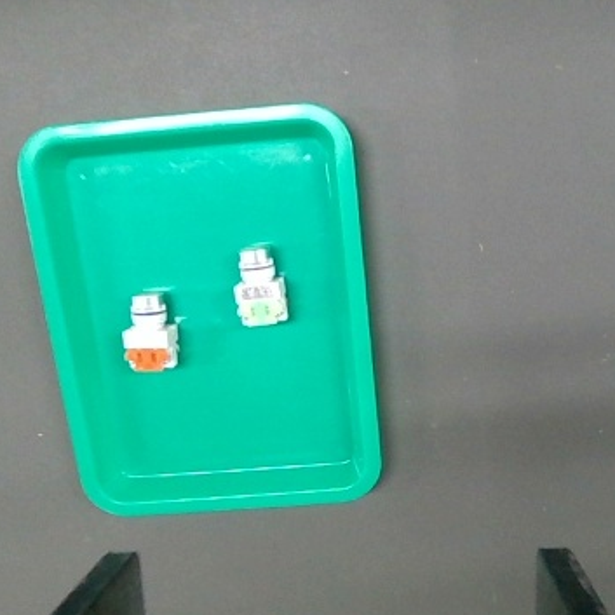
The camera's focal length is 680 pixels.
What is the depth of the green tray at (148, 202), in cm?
56.8
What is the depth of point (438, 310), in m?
0.575
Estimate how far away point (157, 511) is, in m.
0.594
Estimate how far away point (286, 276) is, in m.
0.569
